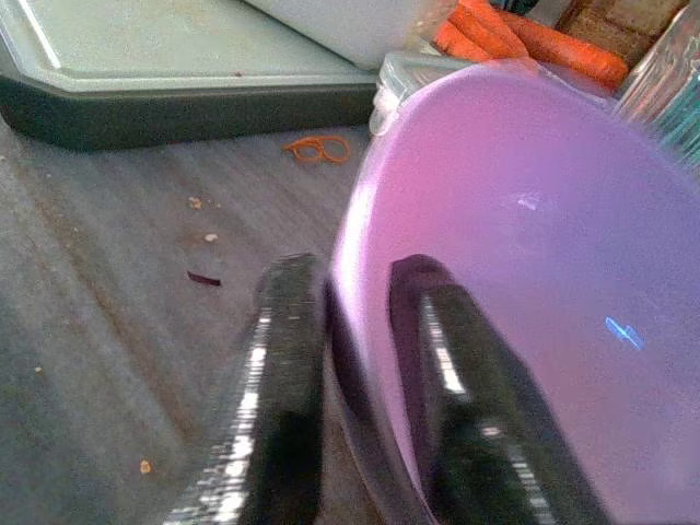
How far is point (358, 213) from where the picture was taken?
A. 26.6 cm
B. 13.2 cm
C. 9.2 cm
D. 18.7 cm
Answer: C
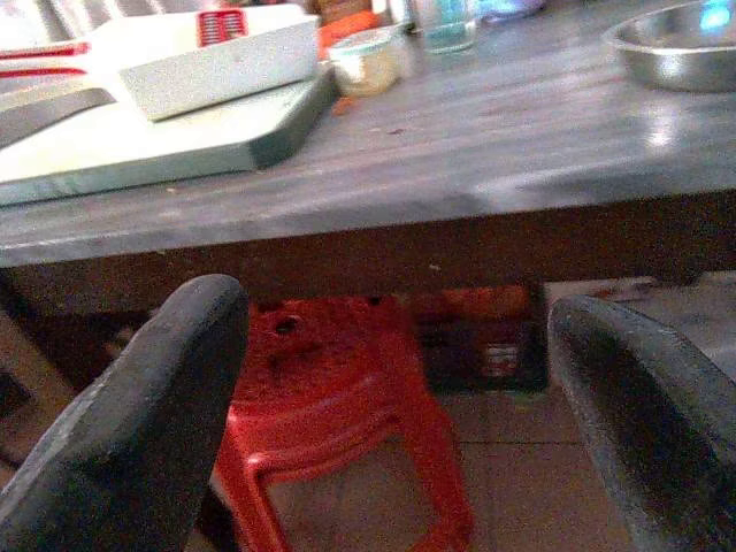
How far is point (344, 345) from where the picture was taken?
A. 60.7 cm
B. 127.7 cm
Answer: A
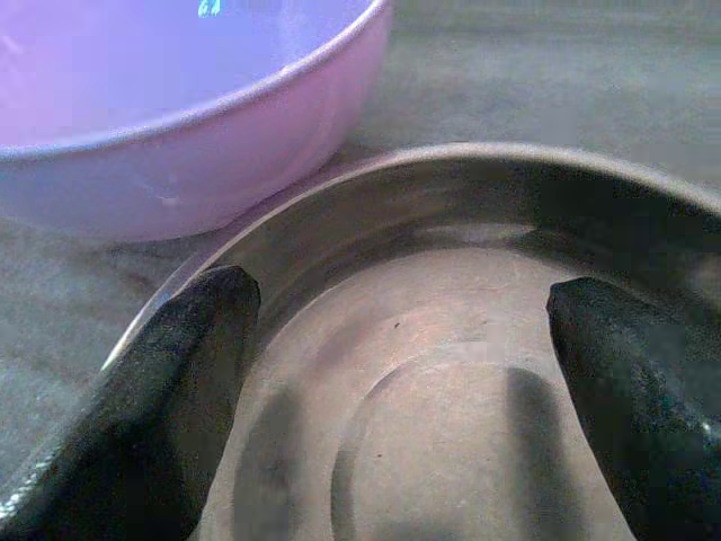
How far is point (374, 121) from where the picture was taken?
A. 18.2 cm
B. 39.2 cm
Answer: A
